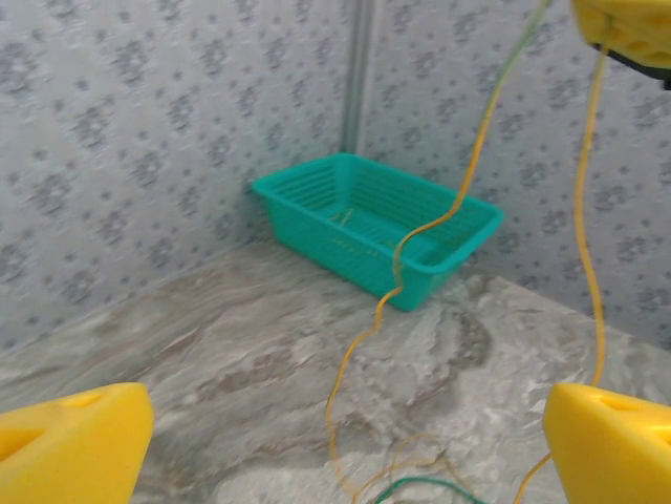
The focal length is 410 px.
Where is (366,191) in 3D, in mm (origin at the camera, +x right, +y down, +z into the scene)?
(51, -121, 819)

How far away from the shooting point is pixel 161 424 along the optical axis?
413 millimetres

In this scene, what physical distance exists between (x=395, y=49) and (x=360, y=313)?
0.478m

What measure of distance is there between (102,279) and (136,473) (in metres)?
0.528

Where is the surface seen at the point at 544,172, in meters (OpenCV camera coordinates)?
(0.330, -0.129, 0.661)

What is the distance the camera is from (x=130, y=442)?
0.087 m

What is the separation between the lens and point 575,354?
0.557 m

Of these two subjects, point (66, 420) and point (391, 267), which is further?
point (391, 267)

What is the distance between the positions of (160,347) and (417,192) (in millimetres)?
493

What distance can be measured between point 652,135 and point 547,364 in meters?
0.346

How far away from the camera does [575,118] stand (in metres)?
0.607

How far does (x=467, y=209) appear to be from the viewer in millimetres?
702

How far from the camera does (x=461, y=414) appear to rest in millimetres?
459

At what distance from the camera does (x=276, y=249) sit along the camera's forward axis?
0.703 meters

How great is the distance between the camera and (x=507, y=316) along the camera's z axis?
61.1 centimetres

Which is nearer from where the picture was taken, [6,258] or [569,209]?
[6,258]

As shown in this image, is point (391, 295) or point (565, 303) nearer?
point (391, 295)

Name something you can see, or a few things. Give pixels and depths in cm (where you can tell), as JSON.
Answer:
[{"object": "hanging yellow cable", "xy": [363, 336]}, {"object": "teal basket", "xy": [316, 215], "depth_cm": 59.3}, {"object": "green cable", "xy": [415, 480]}]
